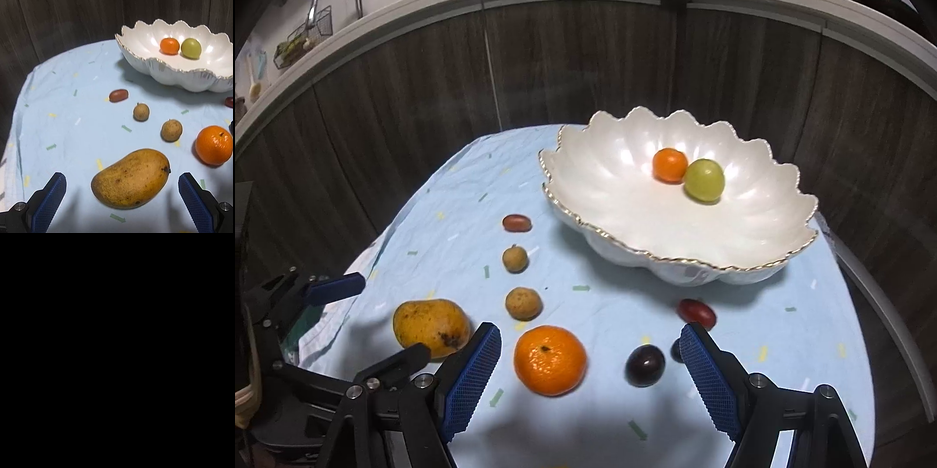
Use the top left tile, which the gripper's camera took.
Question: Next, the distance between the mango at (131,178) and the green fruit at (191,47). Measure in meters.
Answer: 0.302 meters

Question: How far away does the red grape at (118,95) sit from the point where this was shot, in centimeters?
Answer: 23.4 centimeters

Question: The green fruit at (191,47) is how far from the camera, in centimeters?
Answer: 28.1 centimeters

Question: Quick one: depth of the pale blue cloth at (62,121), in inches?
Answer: 8.7 inches

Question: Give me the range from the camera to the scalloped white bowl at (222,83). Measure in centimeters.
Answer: 18.0 centimeters

